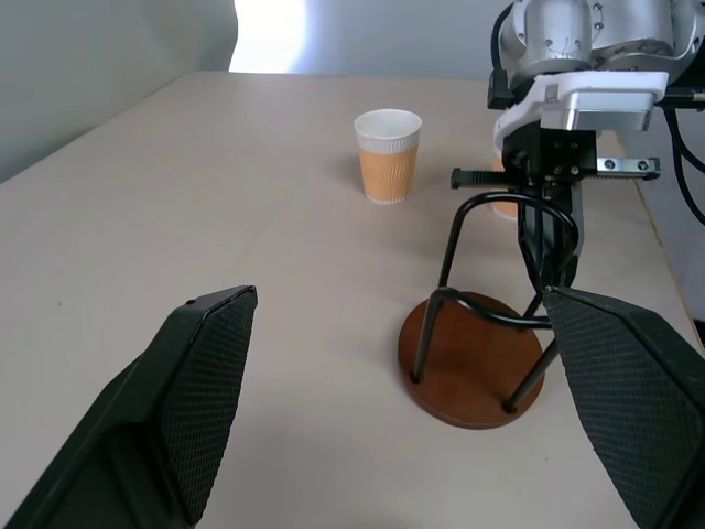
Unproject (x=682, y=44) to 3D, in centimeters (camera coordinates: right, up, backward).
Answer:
(19.1, 12.9, -24.8)

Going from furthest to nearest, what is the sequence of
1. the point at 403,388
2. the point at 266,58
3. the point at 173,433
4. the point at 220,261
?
1. the point at 266,58
2. the point at 220,261
3. the point at 403,388
4. the point at 173,433

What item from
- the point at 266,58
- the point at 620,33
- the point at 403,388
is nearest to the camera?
the point at 620,33

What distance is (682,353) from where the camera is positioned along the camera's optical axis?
2.66 inches

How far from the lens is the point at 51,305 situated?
38.6 cm

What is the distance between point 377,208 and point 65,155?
18.16 inches

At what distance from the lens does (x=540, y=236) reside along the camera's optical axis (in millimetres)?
260

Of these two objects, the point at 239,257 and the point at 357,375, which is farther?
the point at 239,257

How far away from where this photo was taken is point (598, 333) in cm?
8.2

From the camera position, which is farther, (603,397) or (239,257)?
(239,257)

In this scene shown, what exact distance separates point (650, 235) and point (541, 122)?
0.877 ft

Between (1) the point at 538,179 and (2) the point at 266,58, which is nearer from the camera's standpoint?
(1) the point at 538,179

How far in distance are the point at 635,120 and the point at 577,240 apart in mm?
72

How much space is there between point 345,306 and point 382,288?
37 millimetres

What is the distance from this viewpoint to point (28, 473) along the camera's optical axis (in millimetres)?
281

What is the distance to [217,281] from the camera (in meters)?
0.396

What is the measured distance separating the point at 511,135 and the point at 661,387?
0.762ft

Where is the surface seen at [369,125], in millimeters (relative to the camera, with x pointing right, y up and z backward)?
(18, 150, -459)

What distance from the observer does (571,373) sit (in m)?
0.093

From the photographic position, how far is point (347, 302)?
36.6cm

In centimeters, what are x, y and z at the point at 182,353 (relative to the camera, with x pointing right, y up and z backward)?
(-2.7, -1.4, -6.7)

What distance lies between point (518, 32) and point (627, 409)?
254 millimetres

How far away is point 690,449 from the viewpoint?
0.060m
